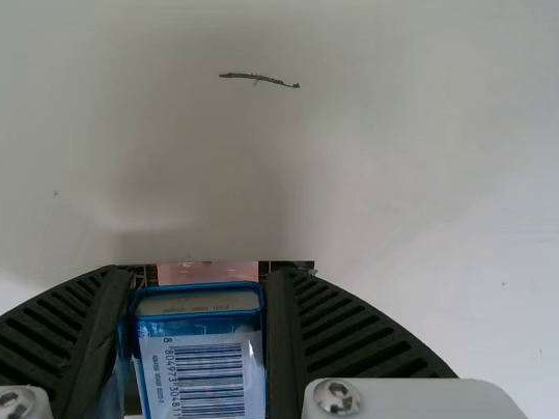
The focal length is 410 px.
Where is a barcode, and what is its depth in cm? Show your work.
Pixel: (210, 370)
Opposite edges: (178, 383), (242, 379)
Span in the image = sqrt((242 - 178)^2 + (383 - 379)^2) = 64 px
True span ≈ 1.8 cm
Depth = focal length * true span / span in the image = 410 * 1.8 / 64 = 11.5 cm
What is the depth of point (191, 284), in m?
0.118
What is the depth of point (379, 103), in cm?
11.2
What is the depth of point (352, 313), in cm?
9.8
